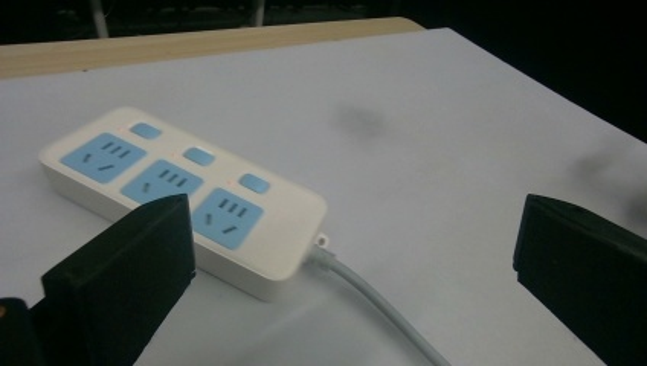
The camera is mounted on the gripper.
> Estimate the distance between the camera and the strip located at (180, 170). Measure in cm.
21
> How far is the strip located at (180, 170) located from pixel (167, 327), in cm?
9
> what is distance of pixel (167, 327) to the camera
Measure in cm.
17
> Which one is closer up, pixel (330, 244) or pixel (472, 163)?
pixel (330, 244)
